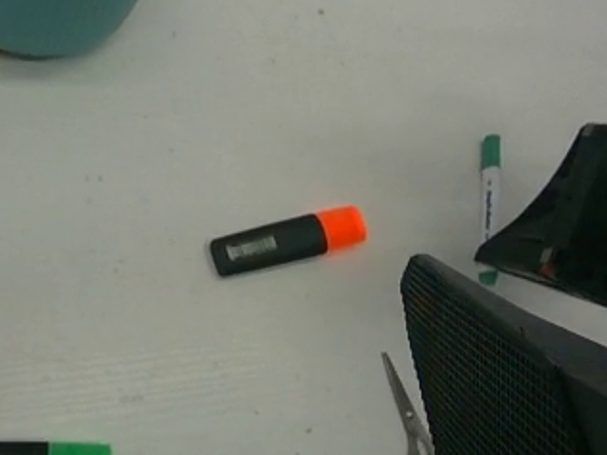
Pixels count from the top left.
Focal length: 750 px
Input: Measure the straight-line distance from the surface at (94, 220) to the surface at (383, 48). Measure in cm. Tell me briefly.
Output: Roughly 28.0cm in a straight line.
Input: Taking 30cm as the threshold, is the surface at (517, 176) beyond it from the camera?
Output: yes
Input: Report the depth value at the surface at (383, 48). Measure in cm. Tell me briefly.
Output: I'd estimate 59.0cm.
